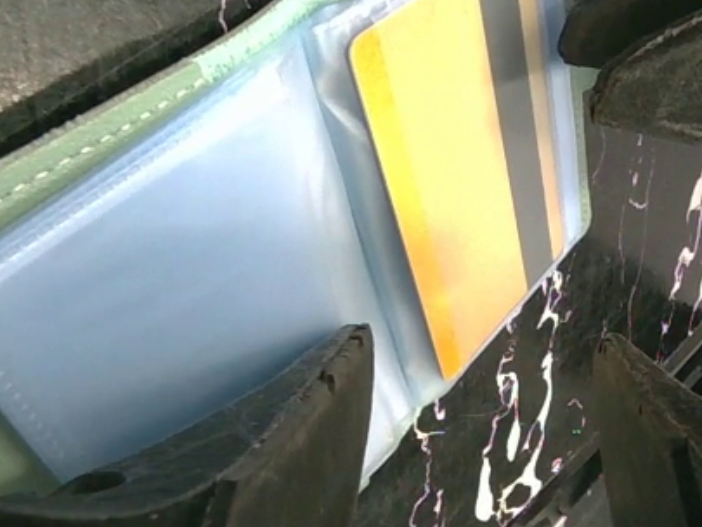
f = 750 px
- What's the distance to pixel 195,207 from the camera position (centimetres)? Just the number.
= 11.4
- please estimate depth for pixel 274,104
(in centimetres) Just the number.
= 11.9
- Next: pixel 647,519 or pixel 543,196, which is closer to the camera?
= pixel 647,519
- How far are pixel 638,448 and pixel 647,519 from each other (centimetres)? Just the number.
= 1.0
